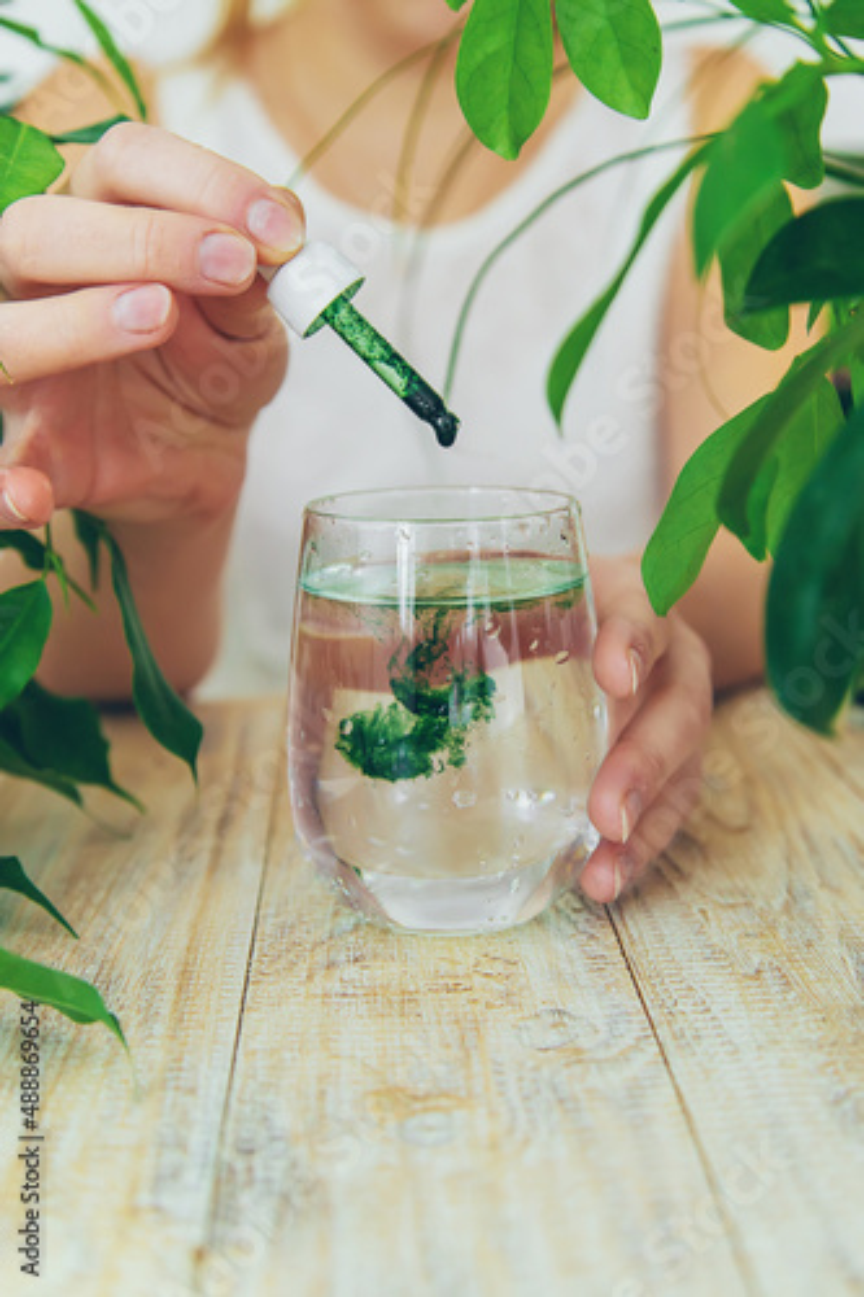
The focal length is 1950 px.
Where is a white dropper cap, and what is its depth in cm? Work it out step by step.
Position in the image: (310, 286)
Opposite edges: (278, 312), (346, 258)
Apparent span = √((346 - 278)² + (312 - 258)²) = 87 px
Actual span ≈ 2.0 cm
Depth = focal length · actual span / apparent span = 1950 · 2.0 / 87 = 44.8 cm
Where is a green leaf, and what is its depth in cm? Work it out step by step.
Position in the image: (605, 299)
Opposite edges: (548, 400), (709, 143)
Apparent span = √((709 - 548)² + (400 - 143)²) = 303 px
Actual span ≈ 7.0 cm
Depth = focal length · actual span / apparent span = 1950 · 7.0 / 303 = 45.0 cm
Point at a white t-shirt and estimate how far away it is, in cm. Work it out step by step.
Position in the image: (491, 364)
Opposite edges: (206, 691), (683, 63)
Apparent span = √((683 - 206)² + (691 - 63)²) = 789 px
Actual span ≈ 39.0 cm
Depth = focal length · actual span / apparent span = 1950 · 39.0 / 789 = 96.4 cm
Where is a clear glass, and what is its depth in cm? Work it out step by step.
Position in the image: (444, 701)
Opposite edges: (444, 488), (450, 929)
Apparent span = √((450 - 444)² + (929 - 488)²) = 441 px
Actual span ≈ 10.5 cm
Depth = focal length · actual span / apparent span = 1950 · 10.5 / 441 = 46.4 cm
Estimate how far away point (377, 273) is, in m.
0.95
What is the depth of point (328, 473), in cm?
98.2
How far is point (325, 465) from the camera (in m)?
0.98
